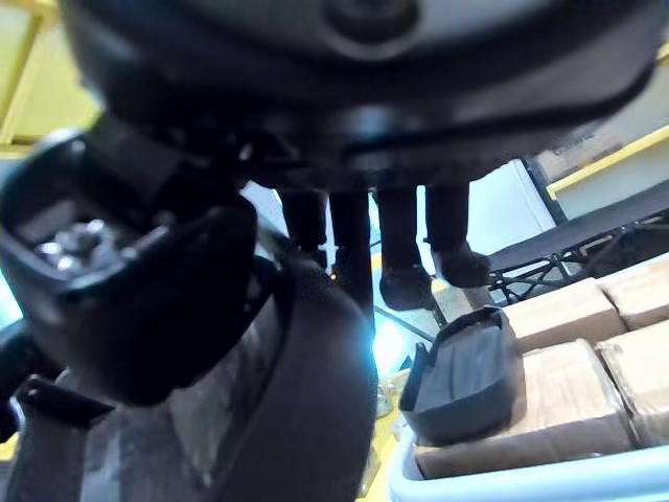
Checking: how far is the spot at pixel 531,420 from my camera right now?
Looking through the camera, the spot at pixel 531,420 is about 11.9 inches away.
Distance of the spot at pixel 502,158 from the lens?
In camera coordinates, the spot at pixel 502,158 has a depth of 2.4 inches.
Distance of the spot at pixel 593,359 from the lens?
The spot at pixel 593,359 appears at a camera distance of 13.5 inches.
